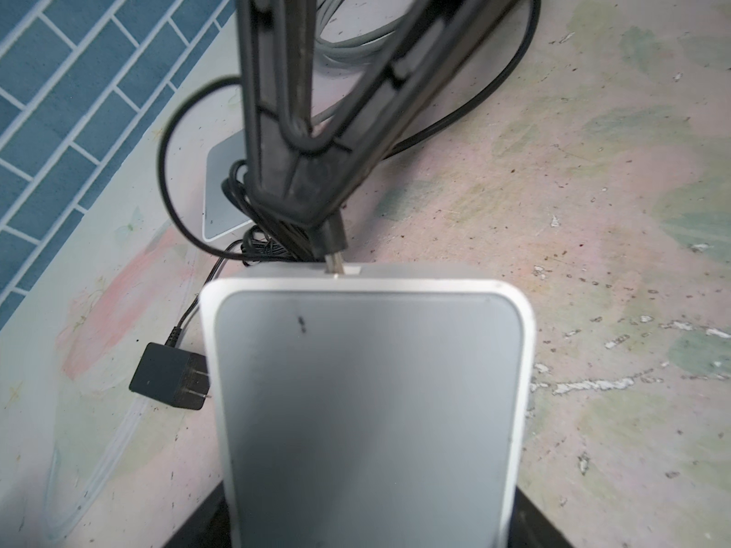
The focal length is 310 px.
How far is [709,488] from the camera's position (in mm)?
116

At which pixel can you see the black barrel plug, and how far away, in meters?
(334, 234), 0.067 meters

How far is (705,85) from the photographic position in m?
0.189

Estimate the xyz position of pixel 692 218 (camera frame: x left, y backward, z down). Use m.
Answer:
(-0.167, -0.161, -0.026)

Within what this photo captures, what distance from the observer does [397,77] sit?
55mm

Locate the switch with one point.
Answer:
(368, 403)

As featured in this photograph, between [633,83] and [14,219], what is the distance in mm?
638

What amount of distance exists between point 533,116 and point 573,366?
0.529 feet

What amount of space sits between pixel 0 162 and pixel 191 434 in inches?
16.29

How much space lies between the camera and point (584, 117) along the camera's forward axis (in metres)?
0.208

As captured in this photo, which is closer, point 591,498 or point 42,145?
point 591,498

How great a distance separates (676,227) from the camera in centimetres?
16.2

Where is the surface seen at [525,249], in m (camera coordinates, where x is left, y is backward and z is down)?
(-0.094, -0.184, -0.013)

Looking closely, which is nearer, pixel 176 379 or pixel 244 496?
pixel 244 496

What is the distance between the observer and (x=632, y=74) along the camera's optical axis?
0.210m

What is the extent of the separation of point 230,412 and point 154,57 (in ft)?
1.897

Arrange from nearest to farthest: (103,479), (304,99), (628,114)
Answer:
(304,99)
(628,114)
(103,479)

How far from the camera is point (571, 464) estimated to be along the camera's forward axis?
0.133 m

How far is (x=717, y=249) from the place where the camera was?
0.151 m
